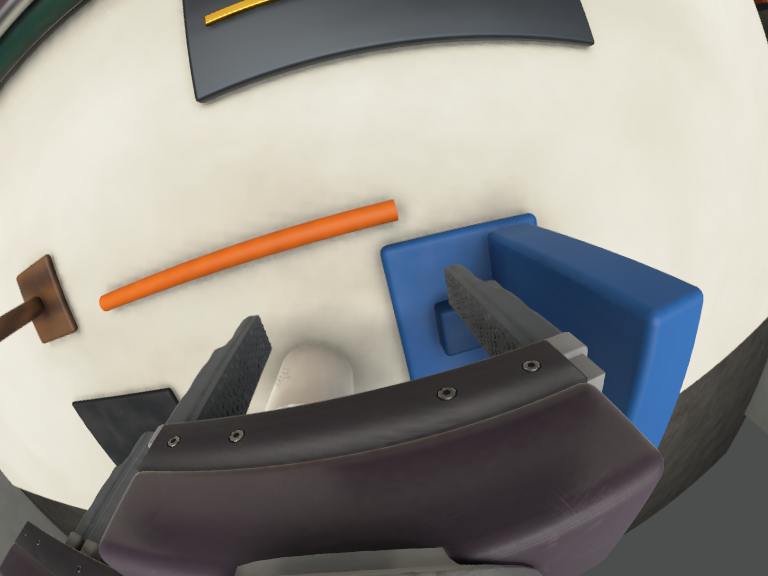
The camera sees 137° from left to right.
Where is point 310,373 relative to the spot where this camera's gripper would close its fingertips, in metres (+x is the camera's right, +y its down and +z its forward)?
(-0.035, 0.048, 0.034)

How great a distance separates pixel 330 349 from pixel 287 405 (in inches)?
3.17

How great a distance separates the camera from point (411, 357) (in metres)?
0.260

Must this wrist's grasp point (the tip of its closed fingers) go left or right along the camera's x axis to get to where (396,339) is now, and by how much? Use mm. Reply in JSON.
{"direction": "right", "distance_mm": 28}

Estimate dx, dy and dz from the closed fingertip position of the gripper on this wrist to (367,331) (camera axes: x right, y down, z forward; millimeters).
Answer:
(4, 23, 79)

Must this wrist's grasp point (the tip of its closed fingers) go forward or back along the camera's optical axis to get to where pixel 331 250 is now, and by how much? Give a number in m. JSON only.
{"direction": "forward", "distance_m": 0.054}

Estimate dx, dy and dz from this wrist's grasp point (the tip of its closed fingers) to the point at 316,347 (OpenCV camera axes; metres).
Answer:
(-0.038, 0.036, 0.072)

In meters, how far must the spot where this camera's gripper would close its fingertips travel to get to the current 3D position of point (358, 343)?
0.089

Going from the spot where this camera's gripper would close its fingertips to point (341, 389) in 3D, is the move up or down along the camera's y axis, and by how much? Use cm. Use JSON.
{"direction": "down", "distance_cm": 5.9}

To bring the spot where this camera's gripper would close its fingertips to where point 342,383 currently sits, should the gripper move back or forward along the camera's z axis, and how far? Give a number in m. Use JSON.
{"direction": "forward", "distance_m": 0.042}

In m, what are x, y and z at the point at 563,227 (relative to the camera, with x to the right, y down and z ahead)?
(0.159, -0.053, 0.250)

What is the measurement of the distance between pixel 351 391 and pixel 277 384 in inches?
2.20

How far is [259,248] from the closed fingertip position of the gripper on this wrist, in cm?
8.9

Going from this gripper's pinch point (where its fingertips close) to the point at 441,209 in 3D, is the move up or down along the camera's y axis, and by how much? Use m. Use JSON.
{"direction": "up", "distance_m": 0.072}

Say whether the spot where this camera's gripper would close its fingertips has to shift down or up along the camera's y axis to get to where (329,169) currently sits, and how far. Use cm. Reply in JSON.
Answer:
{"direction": "up", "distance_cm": 9.8}

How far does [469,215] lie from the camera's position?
0.240 meters

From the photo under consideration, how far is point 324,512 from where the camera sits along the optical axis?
4.3 cm

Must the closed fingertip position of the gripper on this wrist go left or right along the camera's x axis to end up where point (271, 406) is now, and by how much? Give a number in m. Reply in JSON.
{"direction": "left", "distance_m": 0.056}

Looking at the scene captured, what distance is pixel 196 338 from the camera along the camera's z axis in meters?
0.251

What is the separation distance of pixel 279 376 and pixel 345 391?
53 millimetres
